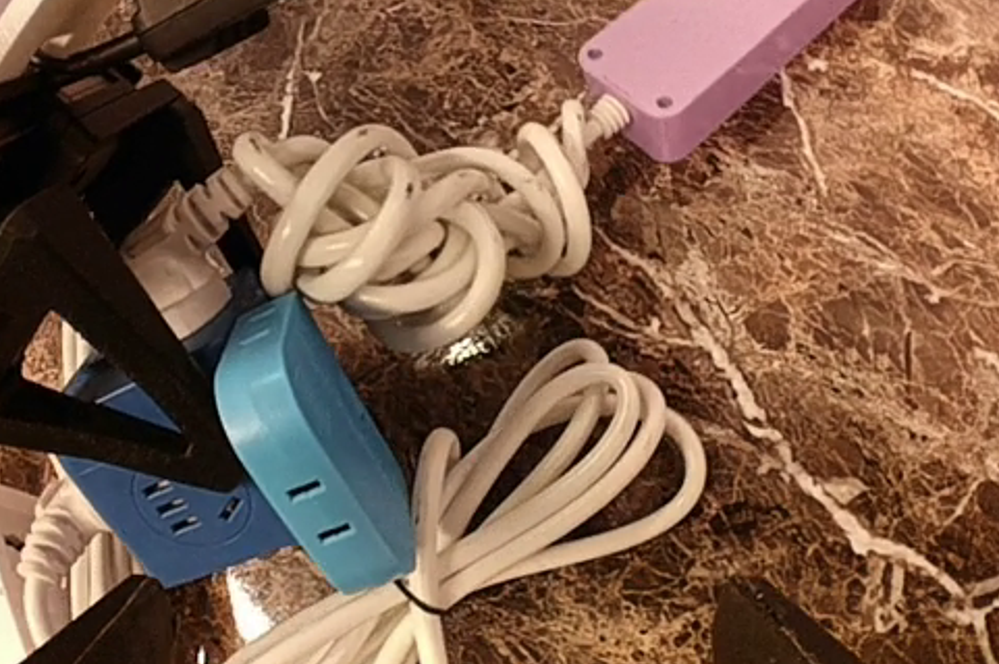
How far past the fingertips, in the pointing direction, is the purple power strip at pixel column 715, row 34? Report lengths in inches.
7.6 inches.
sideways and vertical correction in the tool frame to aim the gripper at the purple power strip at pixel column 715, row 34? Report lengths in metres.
Right: 0.101 metres, up: 0.060 metres.
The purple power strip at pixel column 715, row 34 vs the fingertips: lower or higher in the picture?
Higher.
